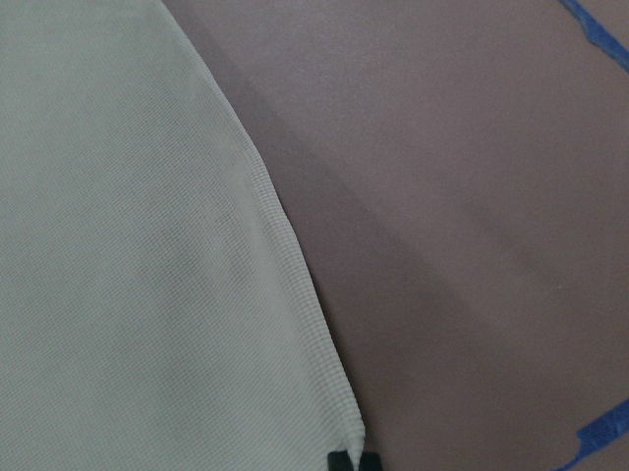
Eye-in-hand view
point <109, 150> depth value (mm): 261
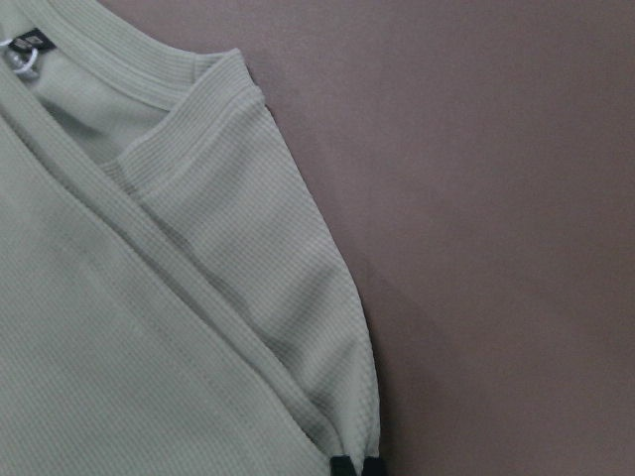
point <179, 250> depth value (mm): 182
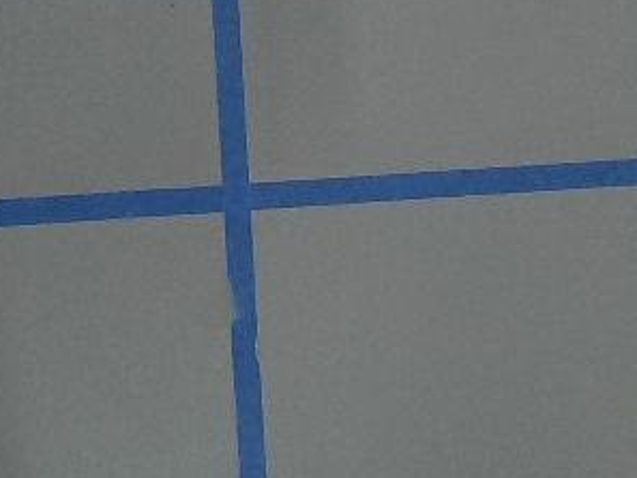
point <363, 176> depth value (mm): 371
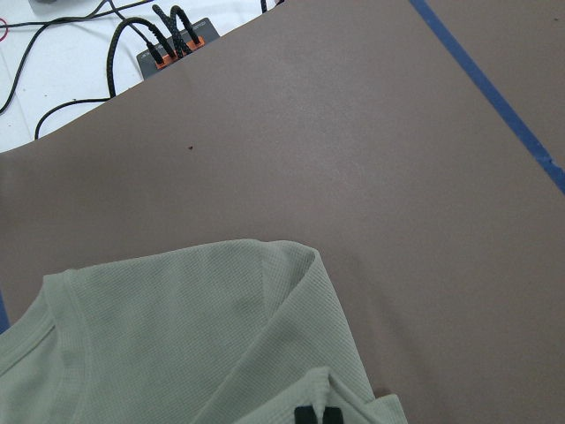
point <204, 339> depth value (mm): 279
